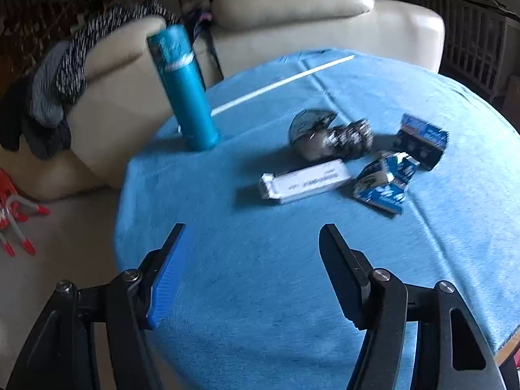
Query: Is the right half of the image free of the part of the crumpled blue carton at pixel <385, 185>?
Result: No.
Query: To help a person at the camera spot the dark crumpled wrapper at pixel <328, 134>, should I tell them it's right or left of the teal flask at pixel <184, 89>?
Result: Right.
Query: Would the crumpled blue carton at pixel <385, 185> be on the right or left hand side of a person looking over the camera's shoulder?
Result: Right.
